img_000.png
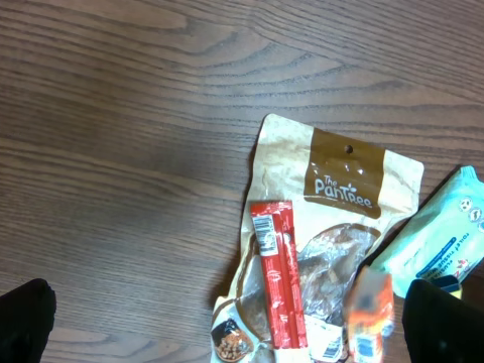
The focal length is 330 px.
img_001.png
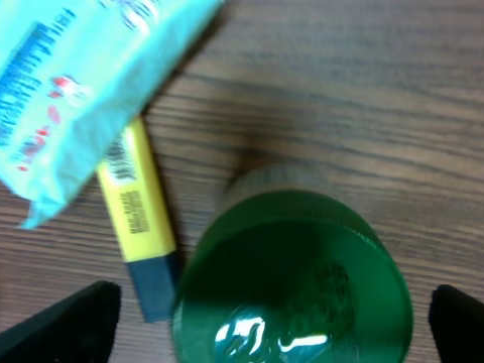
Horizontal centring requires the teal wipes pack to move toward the right.
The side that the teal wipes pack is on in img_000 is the right.
